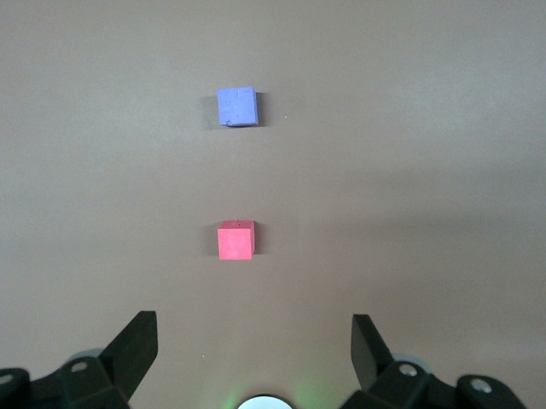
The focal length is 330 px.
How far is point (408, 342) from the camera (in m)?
0.69
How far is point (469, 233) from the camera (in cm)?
64.2
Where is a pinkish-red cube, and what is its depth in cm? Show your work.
Location: (235, 240)
Edge pixels: (217, 240), (254, 240)
Apparent size = 254 − 217 = 37 px
Real size ≈ 6.7 cm
Depth = focal length × real size ÷ apparent size = 330 × 6.7 ÷ 37 = 59.8 cm
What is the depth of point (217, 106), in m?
0.61
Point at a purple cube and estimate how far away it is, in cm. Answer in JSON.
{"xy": [237, 106], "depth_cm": 55.3}
